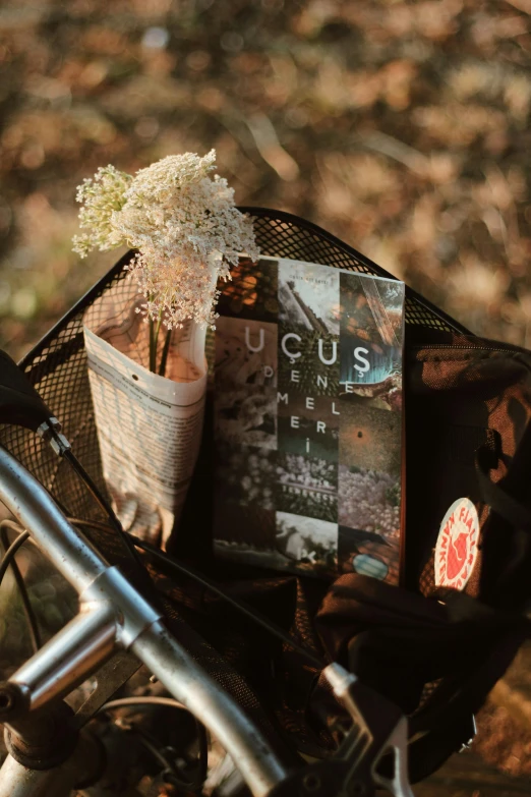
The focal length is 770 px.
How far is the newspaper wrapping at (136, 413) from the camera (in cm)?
73.0
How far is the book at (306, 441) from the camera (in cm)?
70.8
